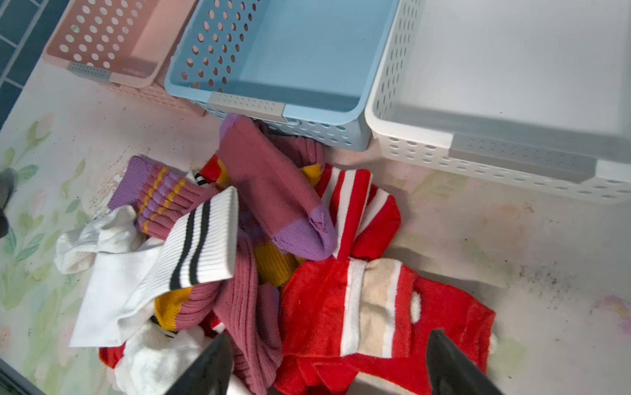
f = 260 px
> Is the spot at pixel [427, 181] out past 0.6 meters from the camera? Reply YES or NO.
NO.
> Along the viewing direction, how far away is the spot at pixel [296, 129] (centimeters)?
26.8
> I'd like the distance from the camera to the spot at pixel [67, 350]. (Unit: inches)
13.1
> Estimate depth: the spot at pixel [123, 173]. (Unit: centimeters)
37.7
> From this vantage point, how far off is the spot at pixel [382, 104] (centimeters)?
22.7
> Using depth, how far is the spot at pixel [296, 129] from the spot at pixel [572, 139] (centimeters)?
25.4
